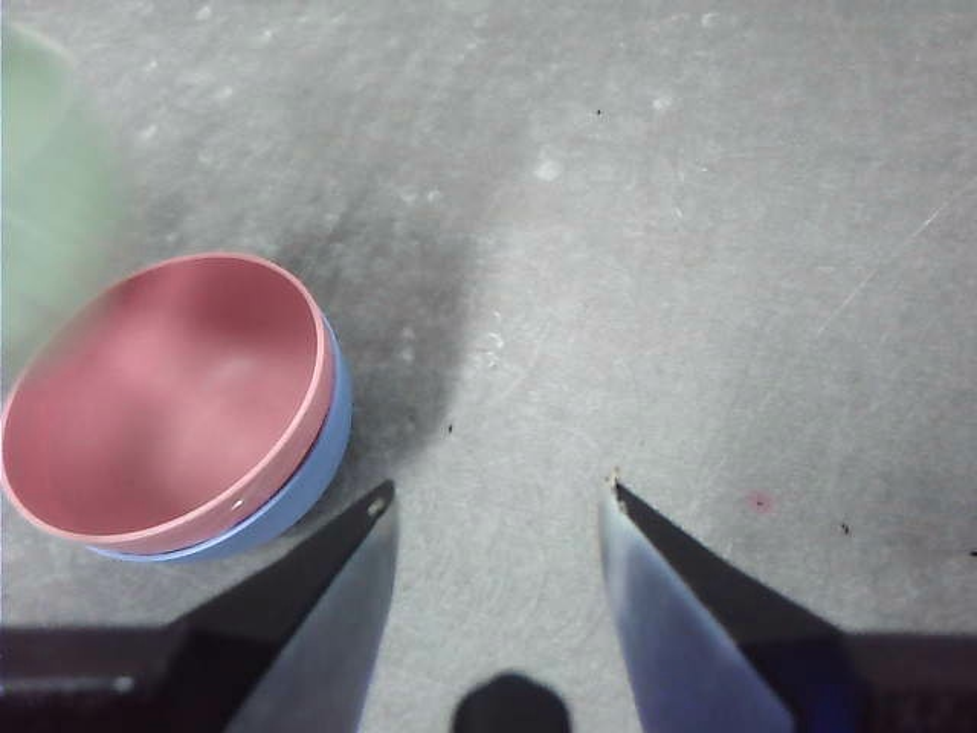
What is the blue bowl seen at (293, 500)'s position relative to the fingertips, in the tool frame? (Unit: mm)
87 mm left / 86 mm down / 135 mm forward
Looking at this frame, how far are the fingertips from the red bowl seen at (174, 405)? (Unit: mm)
~300 mm
